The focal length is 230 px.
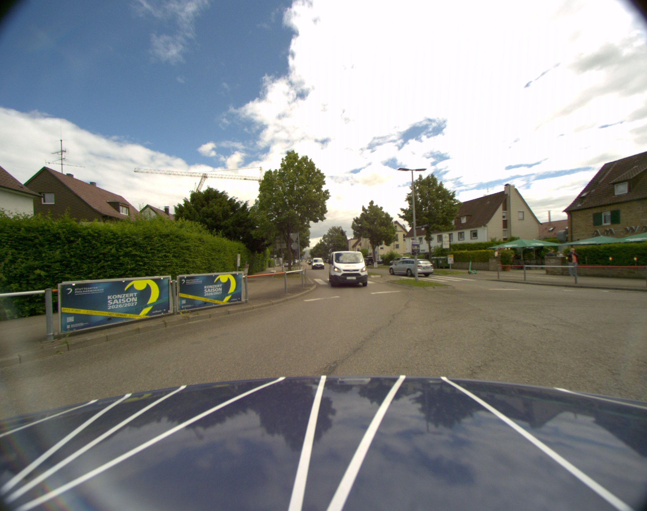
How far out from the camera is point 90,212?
21607mm

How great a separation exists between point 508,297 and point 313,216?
14203 mm

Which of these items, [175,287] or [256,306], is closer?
[175,287]

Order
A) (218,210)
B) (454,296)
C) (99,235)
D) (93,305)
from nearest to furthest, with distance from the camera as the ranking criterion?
(93,305)
(99,235)
(454,296)
(218,210)

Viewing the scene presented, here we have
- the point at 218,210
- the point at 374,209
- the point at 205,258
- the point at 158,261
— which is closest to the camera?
the point at 158,261

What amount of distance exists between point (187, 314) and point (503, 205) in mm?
43931

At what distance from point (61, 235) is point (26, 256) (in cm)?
86

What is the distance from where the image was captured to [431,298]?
884cm

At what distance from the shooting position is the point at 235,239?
20593 mm

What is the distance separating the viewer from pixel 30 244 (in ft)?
20.2

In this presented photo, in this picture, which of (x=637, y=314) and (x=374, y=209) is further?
(x=374, y=209)

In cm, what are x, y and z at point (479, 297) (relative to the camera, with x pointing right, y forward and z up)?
(617, 919, -166)

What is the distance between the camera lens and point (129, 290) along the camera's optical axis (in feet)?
16.9

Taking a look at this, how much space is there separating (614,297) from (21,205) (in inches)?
1251

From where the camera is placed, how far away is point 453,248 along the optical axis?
3040cm

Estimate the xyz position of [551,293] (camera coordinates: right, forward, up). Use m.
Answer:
(10.14, 10.32, -1.68)

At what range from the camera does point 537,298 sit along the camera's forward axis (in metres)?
9.01

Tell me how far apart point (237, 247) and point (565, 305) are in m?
16.7

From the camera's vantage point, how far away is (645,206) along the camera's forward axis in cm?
2149

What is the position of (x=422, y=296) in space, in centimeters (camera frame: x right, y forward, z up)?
(408, 959, -169)

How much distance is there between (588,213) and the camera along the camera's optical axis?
25.6 meters

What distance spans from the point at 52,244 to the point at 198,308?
175 inches

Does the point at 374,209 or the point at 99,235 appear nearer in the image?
the point at 99,235
